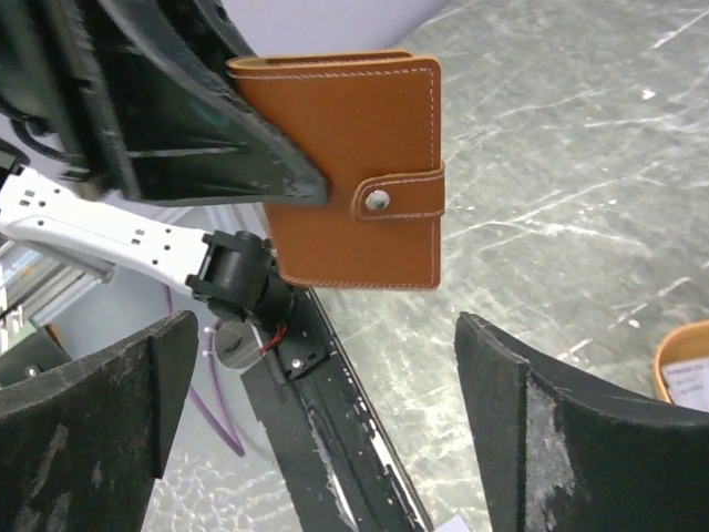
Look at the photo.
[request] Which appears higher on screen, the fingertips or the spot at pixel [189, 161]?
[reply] the spot at pixel [189, 161]
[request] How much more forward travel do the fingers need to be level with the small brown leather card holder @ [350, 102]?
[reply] about 7.5 cm
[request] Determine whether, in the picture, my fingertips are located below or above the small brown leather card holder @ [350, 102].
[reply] below
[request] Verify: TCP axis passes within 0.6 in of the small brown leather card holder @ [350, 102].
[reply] no
